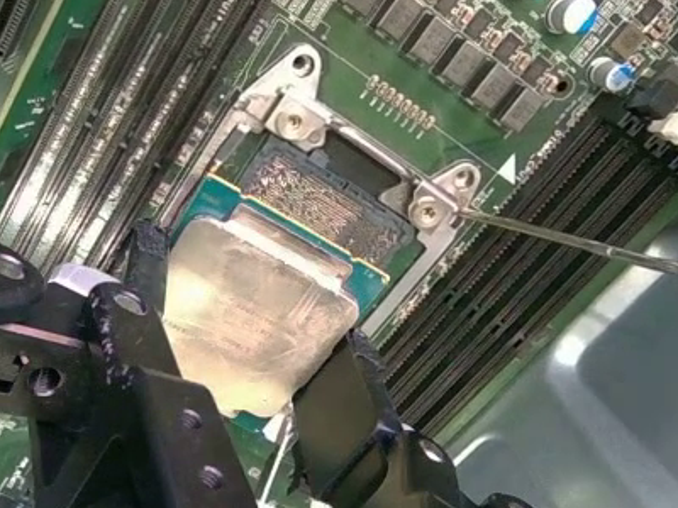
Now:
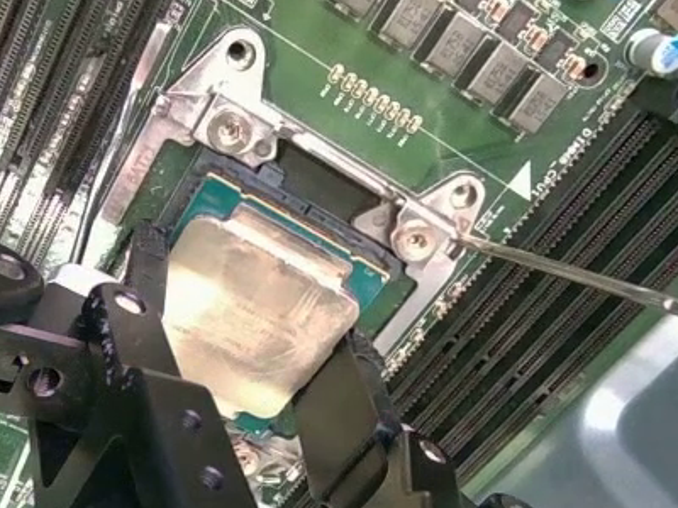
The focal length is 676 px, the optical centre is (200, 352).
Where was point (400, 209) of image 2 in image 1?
[416, 187]
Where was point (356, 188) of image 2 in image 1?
[383, 170]
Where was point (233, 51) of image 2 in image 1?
[297, 62]
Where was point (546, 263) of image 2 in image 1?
[530, 228]
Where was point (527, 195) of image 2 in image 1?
[512, 180]
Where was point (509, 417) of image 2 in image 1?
[492, 358]
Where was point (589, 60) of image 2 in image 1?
[560, 78]
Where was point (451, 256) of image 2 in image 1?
[453, 226]
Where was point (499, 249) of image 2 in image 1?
[492, 218]
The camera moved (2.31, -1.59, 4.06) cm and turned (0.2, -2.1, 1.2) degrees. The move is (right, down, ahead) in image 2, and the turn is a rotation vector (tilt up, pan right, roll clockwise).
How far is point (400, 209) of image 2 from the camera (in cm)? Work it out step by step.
Match in image 1: (416, 187)
Lens distortion: small
Corrected for the turn = (416, 187) rotated by (-0.2, 2.1, -1.2) degrees = (440, 183)
Parallax in x = 440 - 400 = 40 px
Pixels from centre = 440 - 200 = 240 px
Depth = (focal length * move right - pixels from centre * move ahead) / parallax = (676 * 2.31 - 240 * 4.06) / 40 = (1561.56 - 974.4) / 40 = 587.16 / 40 = 14.7 cm
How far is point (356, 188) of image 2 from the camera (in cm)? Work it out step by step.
Match in image 1: (383, 170)
Lens distortion: small
Corrected for the turn = (383, 170) rotated by (-0.2, 2.1, -1.2) degrees = (406, 167)
Parallax in x = 406 - 356 = 50 px
Pixels from centre = 406 - 200 = 206 px
Depth = (focal length * move right - pixels from centre * move ahead) / parallax = (676 * 2.31 - 206 * 4.06) / 50 = (1561.56 - 836.36) / 50 = 725.2 / 50 = 14.5 cm
